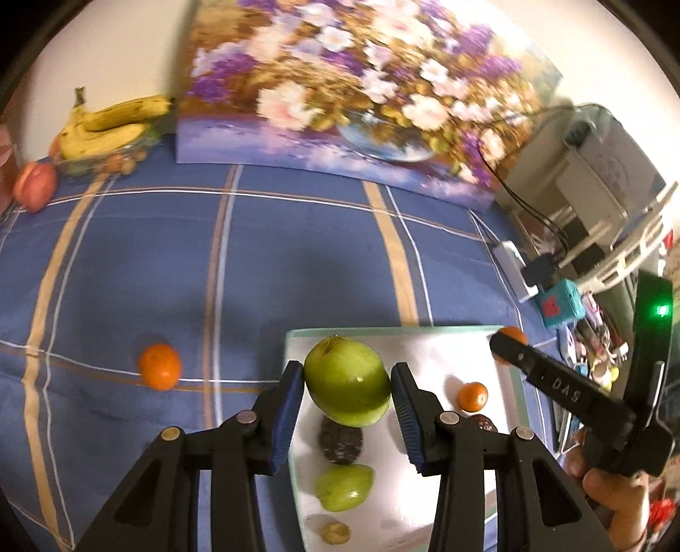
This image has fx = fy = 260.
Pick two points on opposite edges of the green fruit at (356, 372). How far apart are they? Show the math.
Actual span ~ 3.4 cm
Edge pixels: (320, 409), (376, 353)
Span in pixels = sqrt((376 - 320)**2 + (409 - 353)**2) = 79 px
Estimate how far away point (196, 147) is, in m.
0.27
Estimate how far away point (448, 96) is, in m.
0.28
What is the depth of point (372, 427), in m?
0.22
